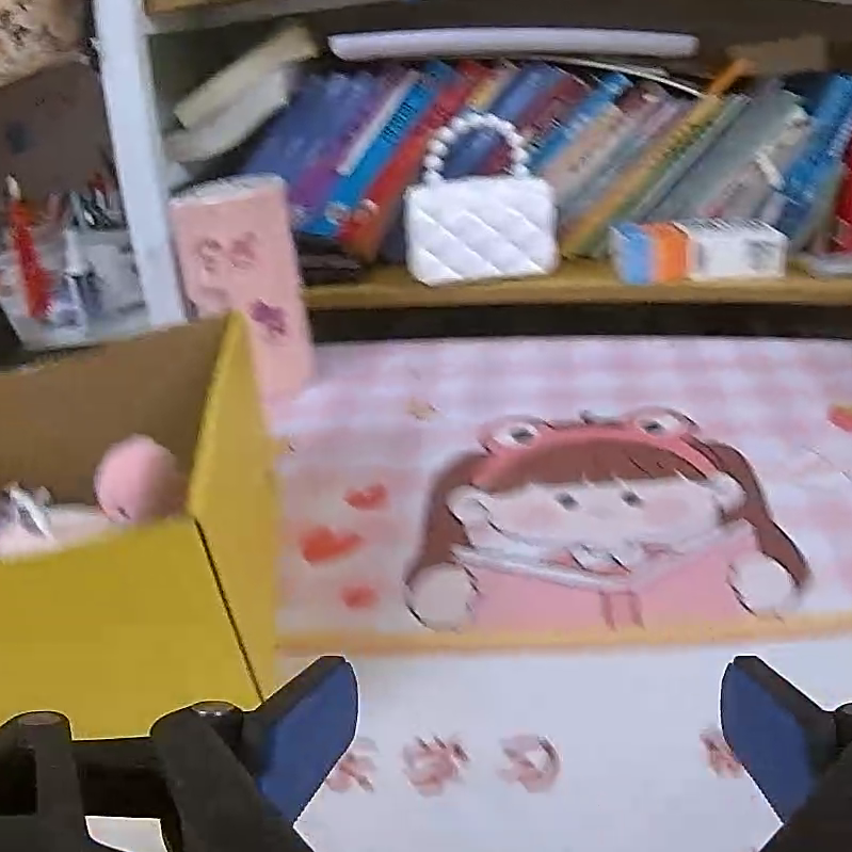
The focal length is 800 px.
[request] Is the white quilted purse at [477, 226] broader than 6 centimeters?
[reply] yes
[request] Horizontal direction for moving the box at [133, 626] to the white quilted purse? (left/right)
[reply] right
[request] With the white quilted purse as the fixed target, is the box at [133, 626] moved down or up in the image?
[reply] up
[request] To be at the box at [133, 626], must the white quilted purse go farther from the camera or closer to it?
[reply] closer
